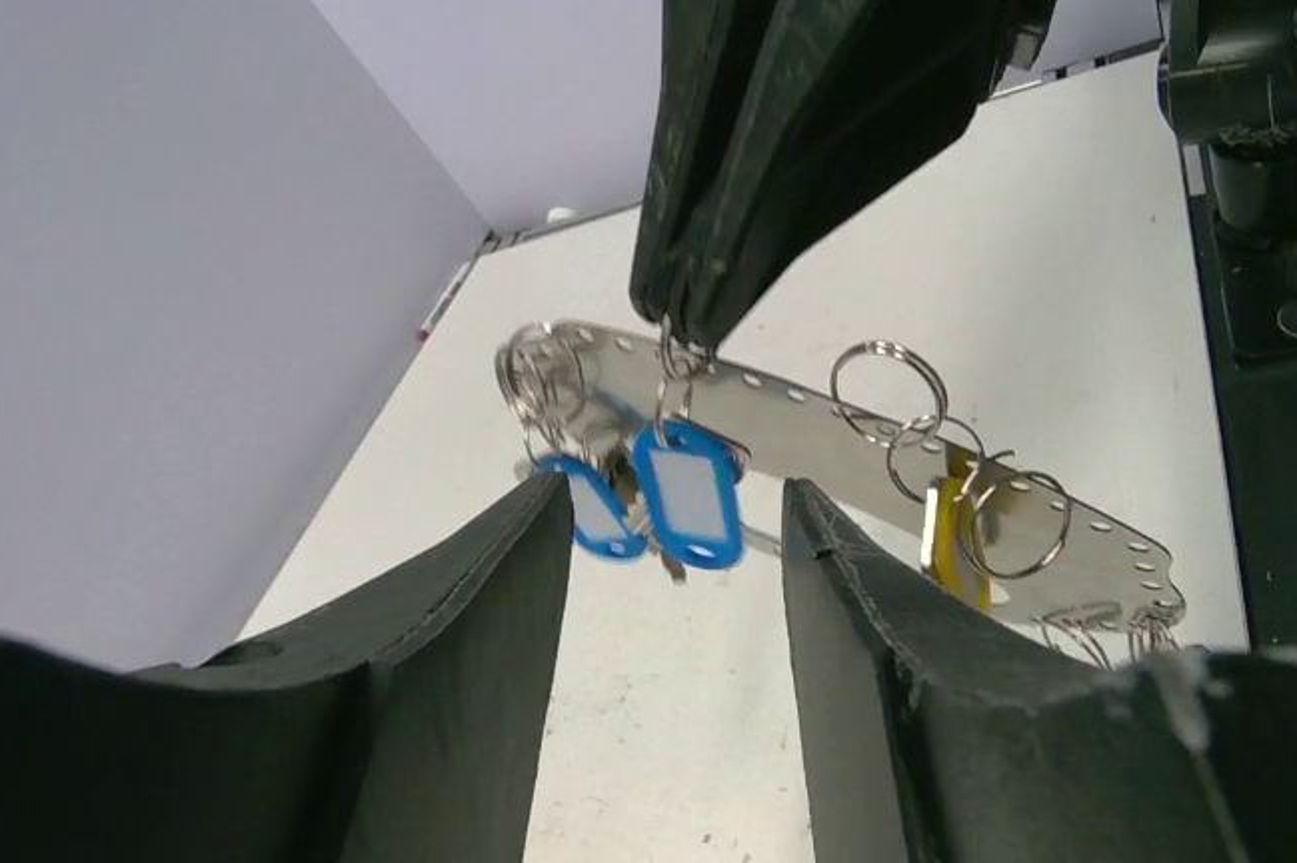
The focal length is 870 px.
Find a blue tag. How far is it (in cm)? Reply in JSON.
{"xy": [686, 468], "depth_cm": 17.6}
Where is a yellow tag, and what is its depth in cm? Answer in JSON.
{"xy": [946, 552], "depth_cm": 17.0}
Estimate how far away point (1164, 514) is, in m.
0.39
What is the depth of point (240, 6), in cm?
81.3
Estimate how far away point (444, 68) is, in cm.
90.7
